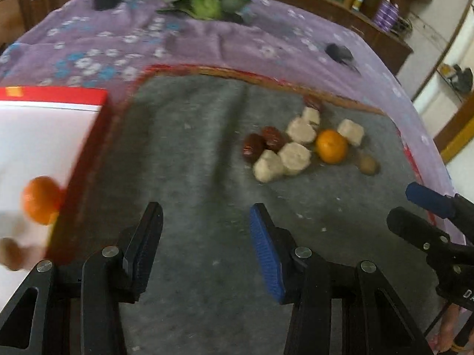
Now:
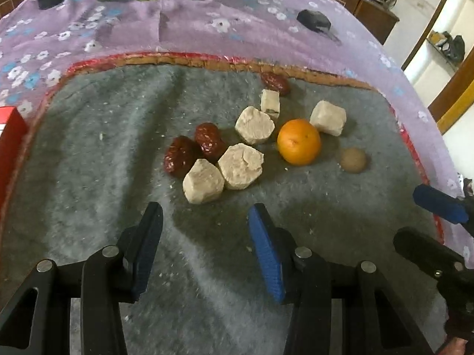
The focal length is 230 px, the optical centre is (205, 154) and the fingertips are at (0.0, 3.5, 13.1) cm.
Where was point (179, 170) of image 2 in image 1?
[254, 156]
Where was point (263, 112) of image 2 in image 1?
[307, 123]
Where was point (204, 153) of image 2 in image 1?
[269, 146]
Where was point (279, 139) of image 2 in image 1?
[318, 143]
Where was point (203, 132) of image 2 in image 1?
[268, 132]
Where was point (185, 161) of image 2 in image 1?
[258, 150]
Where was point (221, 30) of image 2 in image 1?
[268, 56]
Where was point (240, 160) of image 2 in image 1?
[294, 153]
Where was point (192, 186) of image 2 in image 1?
[265, 167]
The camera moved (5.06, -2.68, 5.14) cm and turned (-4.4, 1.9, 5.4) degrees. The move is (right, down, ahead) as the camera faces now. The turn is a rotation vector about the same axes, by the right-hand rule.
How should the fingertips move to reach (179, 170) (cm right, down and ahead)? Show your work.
Same point in image 1: (254, 156)
Lens distortion: small
With the camera's turn undone = (254, 156) rotated by (4.4, -1.9, -5.4) degrees = (245, 134)
Shift in x = 245 - 179 = 66 px
Pixels from centre = 245 - 205 = 40 px
Depth = (focal length × move right - pixels from centre × move ahead) / shift = (230 × 5.06 - 40 × 5.14) / 66 = (1163.8 - 205.6) / 66 = 958.2 / 66 = 14.5 cm
Right of the camera = (x - centre x) × depth / focal length = (179 - 205) × 14.5 / 230 = -1.6 cm
Down from the camera = (y - centre y) × depth / focal length = (170 - 154) × 14.5 / 230 = 1.0 cm
Offset = (right, down, depth) - fingertips = (-1.6, 1.0, 14.5) - (0.0, 3.5, 13.1) = (-1.6, -2.5, 1.4) cm
Between the fingers? no
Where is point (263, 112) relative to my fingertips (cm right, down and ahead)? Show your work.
Same point in image 1: (307, 123)
Lens distortion: too large to triangulate
Estimated depth ≈ 16.9 cm
Right of the camera ≈ 4.4 cm
Down from the camera ≈ -3.2 cm
Offset = (right, down, depth) - fingertips = (4.4, -3.2, 16.9) - (0.0, 3.5, 13.1) = (4.4, -6.7, 3.8) cm
Between the fingers? no
